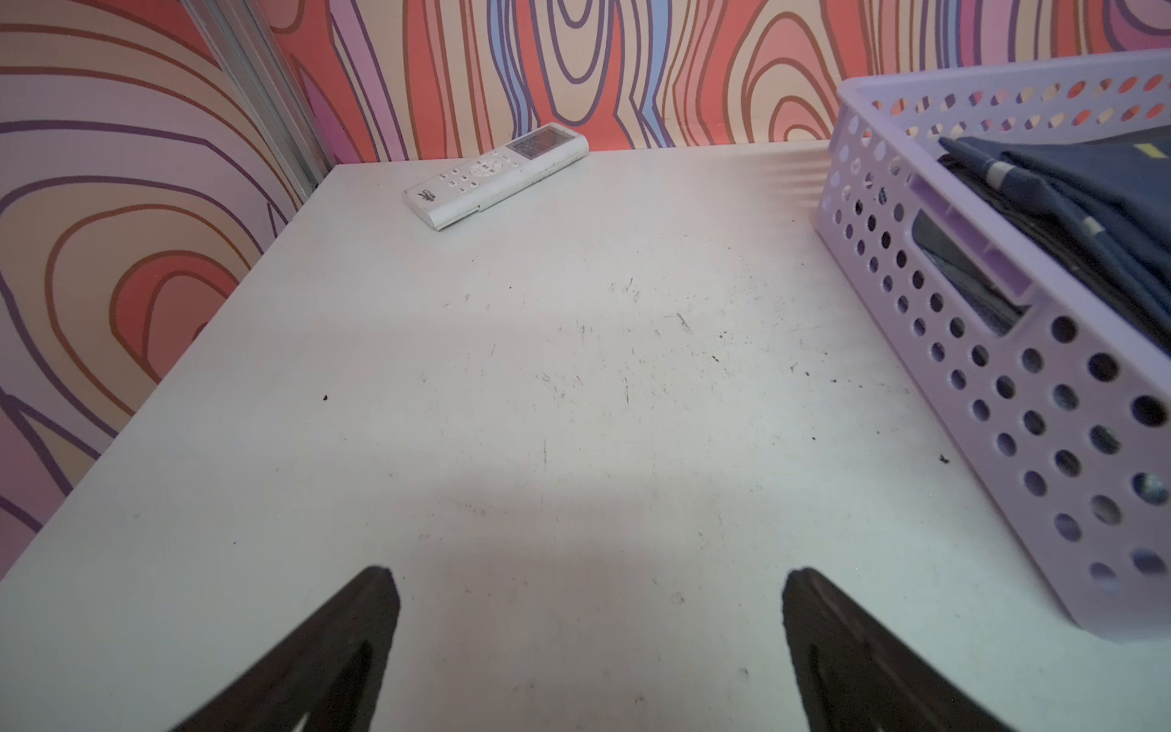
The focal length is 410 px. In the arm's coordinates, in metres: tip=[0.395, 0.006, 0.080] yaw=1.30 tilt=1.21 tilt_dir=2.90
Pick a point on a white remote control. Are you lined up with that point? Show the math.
White remote control: at (482, 181)
Where the gripper would land if lowered straight down: (598, 651)
Offset right in the image: about -0.087 m
Offset up in the image: about 0.297 m
Image right, in the arm's axes = (cos(yaw), sin(yaw)) = (cos(1.30), sin(1.30)) = (0.267, 0.964)
Image up, in the arm's axes = (-sin(yaw), cos(yaw)) = (-0.964, 0.267)
Move = offset right * image right + offset up * image up = -0.087 * (0.267, 0.964) + 0.297 * (-0.964, 0.267) = (-0.310, -0.005) m
Target = tip + move = (0.395, 0.006) + (-0.310, -0.005) = (0.085, 0.001) m
Length of the move = sqrt((-0.310)^2 + (-0.005)^2) = 0.310 m
Lined up (within 0.02 m)? 0.310 >= 0.02, so no
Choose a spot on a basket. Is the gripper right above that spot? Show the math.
Basket: at (1051, 398)
Where the gripper would land if lowered straight down: (598, 651)
Offset right in the image: about 0.157 m
Offset up in the image: about 0.057 m
Image right, in the arm's axes = (cos(yaw), sin(yaw)) = (cos(1.30), sin(1.30)) = (0.267, 0.964)
Image up, in the arm's axes = (-sin(yaw), cos(yaw)) = (-0.964, 0.267)
Move = offset right * image right + offset up * image up = 0.157 * (0.267, 0.964) + 0.057 * (-0.964, 0.267) = (-0.013, 0.167) m
Target = tip + move = (0.395, 0.006) + (-0.013, 0.167) = (0.382, 0.173) m
Length of the move = sqrt((-0.013)^2 + 0.167^2) = 0.168 m
Lined up (within 0.02 m)? 0.168 >= 0.02, so no
